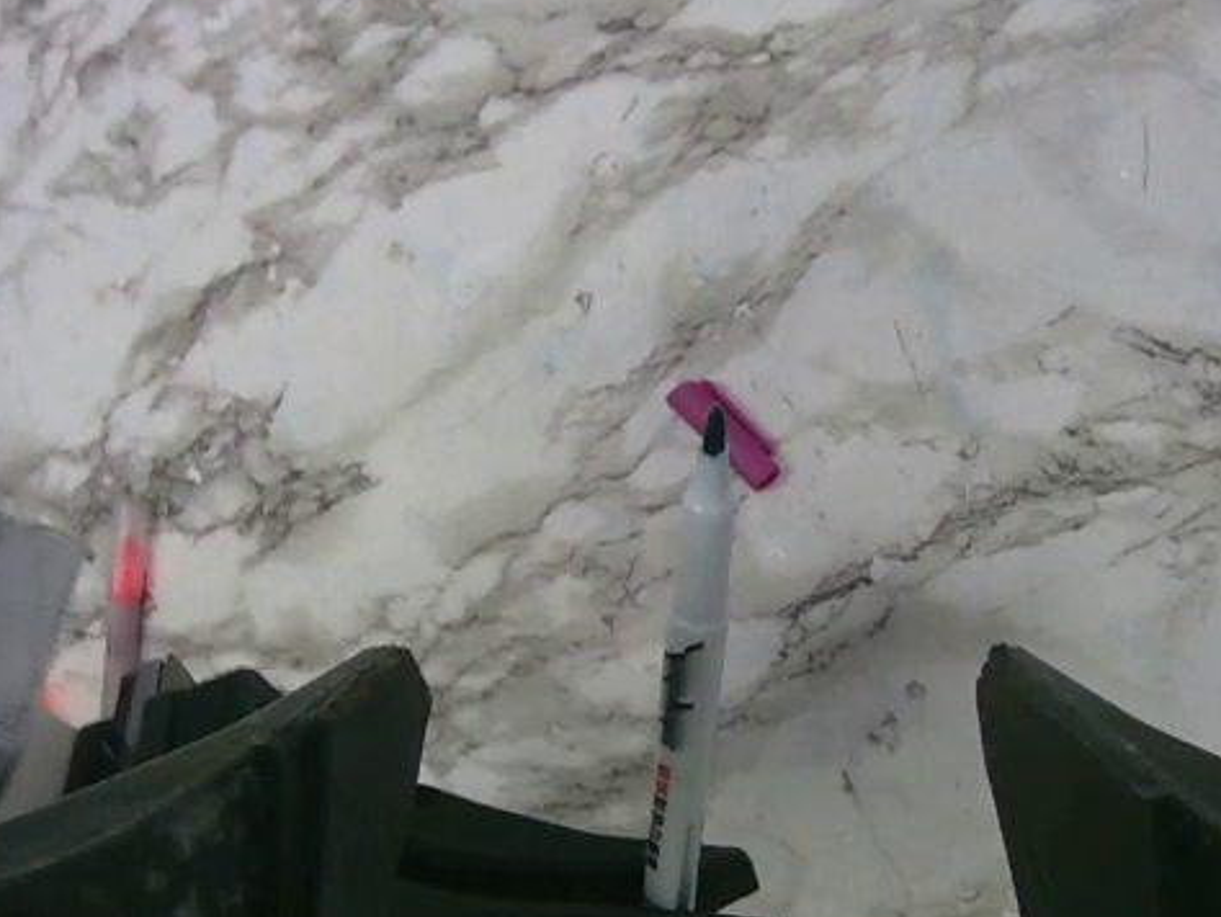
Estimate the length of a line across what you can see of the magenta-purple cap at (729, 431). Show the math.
Real size ≈ 4.3 cm
Edge pixels: (683, 384), (777, 479)
Apparent size = √((777 - 683)² + (479 - 384)²) = 134 px
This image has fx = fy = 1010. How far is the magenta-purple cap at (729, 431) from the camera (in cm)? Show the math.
Depth = focal length × real size / apparent size = 1010 × 4.3 / 134 = 32.4 cm
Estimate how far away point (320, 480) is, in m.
0.38
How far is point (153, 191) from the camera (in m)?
0.41
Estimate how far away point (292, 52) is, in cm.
38.6
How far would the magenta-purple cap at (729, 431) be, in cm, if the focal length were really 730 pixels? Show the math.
Depth = focal length × real size / apparent size = 730 × 4.3 / 134 = 23.4 cm
